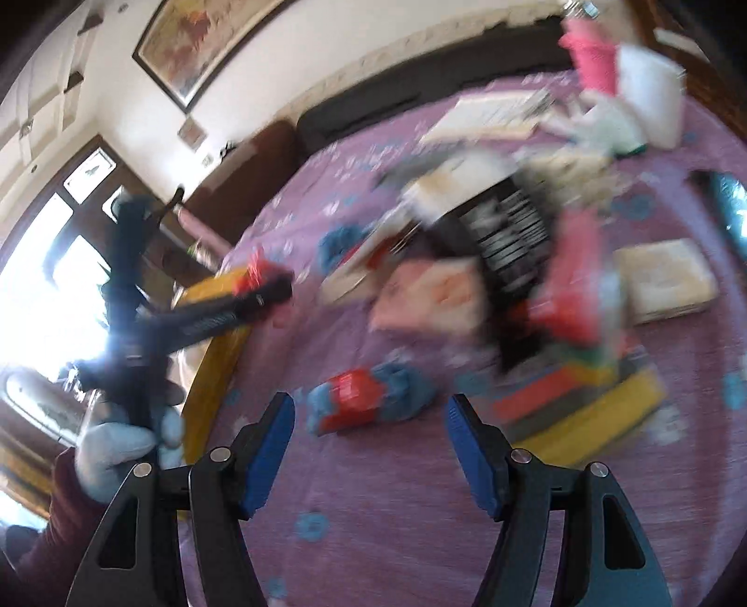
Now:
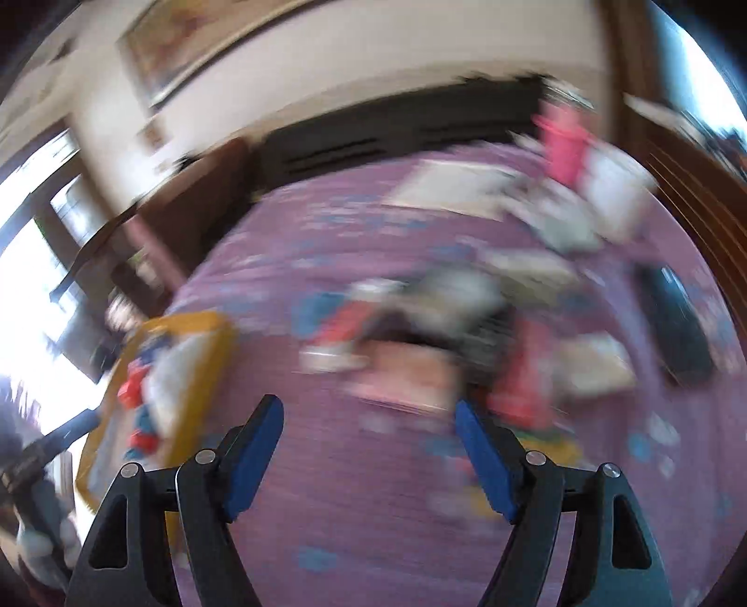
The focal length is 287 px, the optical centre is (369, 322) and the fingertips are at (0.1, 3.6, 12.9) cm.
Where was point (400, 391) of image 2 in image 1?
[424, 316]
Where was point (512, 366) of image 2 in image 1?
[552, 269]
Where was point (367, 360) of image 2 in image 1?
[390, 286]
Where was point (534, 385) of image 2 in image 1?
[581, 292]
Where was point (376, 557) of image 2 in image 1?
[382, 535]
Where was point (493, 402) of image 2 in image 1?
[533, 317]
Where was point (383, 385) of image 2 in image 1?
[406, 311]
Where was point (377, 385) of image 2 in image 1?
[399, 311]
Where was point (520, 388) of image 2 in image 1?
[563, 296]
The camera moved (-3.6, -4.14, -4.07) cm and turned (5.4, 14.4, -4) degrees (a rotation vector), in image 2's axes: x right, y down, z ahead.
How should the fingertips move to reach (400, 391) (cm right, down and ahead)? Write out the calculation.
In image 1: (424, 316)
Lens distortion: small
With the camera's turn undone = (424, 316) rotated by (-5.4, -14.4, 4) degrees = (351, 344)
Parallax in x = 351 - 400 = -49 px
Pixels from centre = 351 - 369 = -18 px
Depth = (focal length * move right - pixels from centre * move ahead) / parallax = (287 * (-3.6) - (-18) * (-4.07)) / (-49) = (-1033.2 - 73.26) / (-49) = -1106.46 / (-49) = 22.6 cm
Right of the camera = (x - centre x) * depth / focal length = (400 - 369) * 22.6 / 287 = 2.4 cm
Down from the camera = (y - centre y) * depth / focal length = (391 - 322) * 22.6 / 287 = 5.4 cm
From the fingertips = (right, down, depth) - fingertips = (2.4, 5.4, 22.6) - (0.1, 3.6, 12.9) = (2.3, 1.8, 9.7) cm
Would the fingertips close on that exact spot? no
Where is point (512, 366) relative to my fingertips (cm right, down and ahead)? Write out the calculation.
In image 1: (552, 269)
Lens distortion: too large to triangulate
Depth: about 16.5 cm
Right of the camera: about 9.1 cm
Down from the camera: about 2.8 cm
From the fingertips = (right, down, depth) - fingertips = (9.1, 2.8, 16.5) - (0.1, 3.6, 12.9) = (9.0, -0.8, 3.6) cm
Would the fingertips close on that exact spot? no
